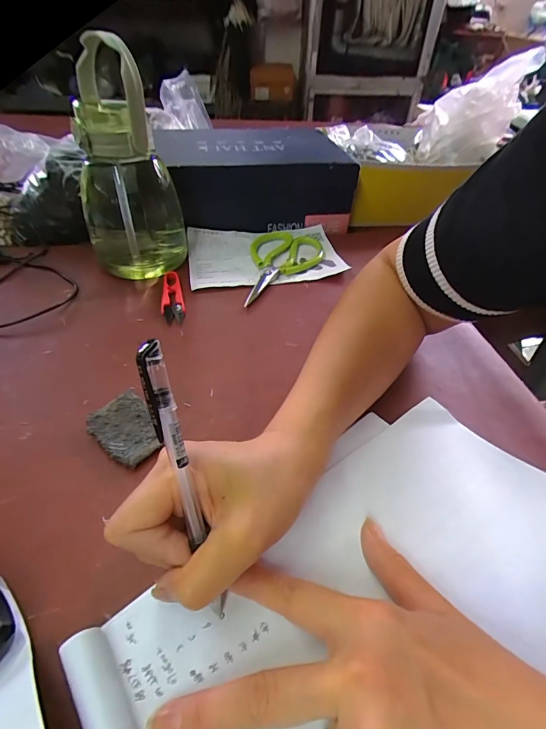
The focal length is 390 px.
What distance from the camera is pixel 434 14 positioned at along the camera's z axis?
6.936ft

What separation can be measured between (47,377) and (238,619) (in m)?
0.277

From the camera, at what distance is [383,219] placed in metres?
0.654

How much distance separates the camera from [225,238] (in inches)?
22.64

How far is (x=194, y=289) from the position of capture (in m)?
0.477

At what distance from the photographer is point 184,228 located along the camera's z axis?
558 millimetres

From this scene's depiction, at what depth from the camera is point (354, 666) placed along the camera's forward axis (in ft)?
0.530

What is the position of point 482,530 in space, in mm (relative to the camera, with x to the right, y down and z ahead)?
(138, 109, 254)

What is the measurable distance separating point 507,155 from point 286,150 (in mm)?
440

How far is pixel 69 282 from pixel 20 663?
403 millimetres

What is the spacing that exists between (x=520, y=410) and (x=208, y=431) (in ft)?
0.901

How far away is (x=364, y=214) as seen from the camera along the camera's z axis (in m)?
0.635

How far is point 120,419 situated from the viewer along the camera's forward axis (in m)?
0.319

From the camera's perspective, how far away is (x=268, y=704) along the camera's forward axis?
0.169 meters

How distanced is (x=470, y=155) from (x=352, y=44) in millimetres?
2218

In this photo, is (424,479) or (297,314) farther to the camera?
(297,314)

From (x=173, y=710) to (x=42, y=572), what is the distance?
11.5 centimetres

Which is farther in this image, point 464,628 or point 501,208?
point 501,208

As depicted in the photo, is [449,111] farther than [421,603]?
Yes

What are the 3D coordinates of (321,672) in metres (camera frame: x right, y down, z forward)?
(0.021, 0.136, 0.171)

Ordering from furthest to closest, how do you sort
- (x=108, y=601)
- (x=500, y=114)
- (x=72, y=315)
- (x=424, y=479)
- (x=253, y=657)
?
(x=500, y=114) > (x=72, y=315) > (x=424, y=479) > (x=108, y=601) > (x=253, y=657)

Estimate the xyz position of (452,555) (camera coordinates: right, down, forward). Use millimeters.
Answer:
(115, 122, 248)

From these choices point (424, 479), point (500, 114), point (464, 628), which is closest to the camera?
point (464, 628)
